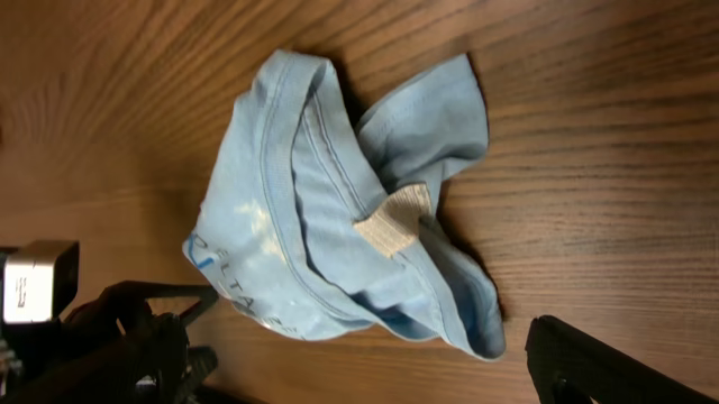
Robot self-check: advance 5 centimetres in gripper direction; still short of the blue cloth at (308, 173)? Yep
Does the direction the gripper faces take it within 4 centimetres of the blue cloth at (308, 173)? Yep
